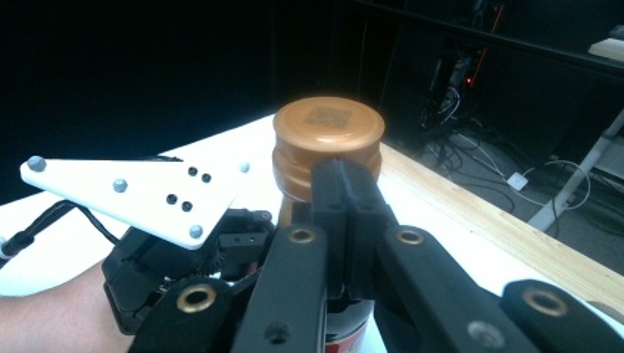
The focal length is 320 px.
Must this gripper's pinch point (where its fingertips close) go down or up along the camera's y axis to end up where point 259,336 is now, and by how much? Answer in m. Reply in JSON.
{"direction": "down", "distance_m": 0.017}

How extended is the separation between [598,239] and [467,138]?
2.649 ft

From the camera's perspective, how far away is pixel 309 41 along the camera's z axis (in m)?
1.086

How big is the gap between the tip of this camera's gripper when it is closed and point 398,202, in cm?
34.7

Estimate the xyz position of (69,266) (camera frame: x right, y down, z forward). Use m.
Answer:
(-0.250, 0.094, 0.328)

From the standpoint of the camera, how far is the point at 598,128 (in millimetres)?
1290

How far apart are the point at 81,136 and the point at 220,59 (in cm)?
38.5

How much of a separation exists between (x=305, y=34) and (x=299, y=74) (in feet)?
0.438

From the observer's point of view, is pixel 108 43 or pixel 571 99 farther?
pixel 571 99

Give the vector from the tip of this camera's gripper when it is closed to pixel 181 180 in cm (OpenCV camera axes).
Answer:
(-6.4, -0.5, 2.4)

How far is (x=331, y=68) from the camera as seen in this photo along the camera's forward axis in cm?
124.3

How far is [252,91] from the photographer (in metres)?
1.007

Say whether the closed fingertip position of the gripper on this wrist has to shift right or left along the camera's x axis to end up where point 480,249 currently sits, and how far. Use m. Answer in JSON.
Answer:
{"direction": "right", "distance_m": 0.194}

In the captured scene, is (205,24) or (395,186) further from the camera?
(205,24)

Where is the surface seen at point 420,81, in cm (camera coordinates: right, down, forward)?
(50.5, -43.9, 148.2)

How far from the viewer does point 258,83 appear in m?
1.005

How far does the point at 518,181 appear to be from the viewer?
155.3 cm

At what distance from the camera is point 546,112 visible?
147.8 cm

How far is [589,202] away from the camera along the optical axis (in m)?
1.493

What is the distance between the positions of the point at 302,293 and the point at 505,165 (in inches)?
75.39

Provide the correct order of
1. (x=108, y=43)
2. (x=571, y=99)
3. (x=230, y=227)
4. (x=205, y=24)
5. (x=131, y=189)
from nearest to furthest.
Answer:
(x=131, y=189)
(x=230, y=227)
(x=108, y=43)
(x=205, y=24)
(x=571, y=99)

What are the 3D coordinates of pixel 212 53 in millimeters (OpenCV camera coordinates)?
(-263, -326, 848)

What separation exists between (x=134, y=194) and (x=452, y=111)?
1.936 metres

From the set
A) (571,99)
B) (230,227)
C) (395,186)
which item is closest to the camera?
(230,227)

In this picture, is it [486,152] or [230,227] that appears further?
[486,152]

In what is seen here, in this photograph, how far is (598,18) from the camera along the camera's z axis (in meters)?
1.290

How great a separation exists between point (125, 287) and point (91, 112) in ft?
2.362
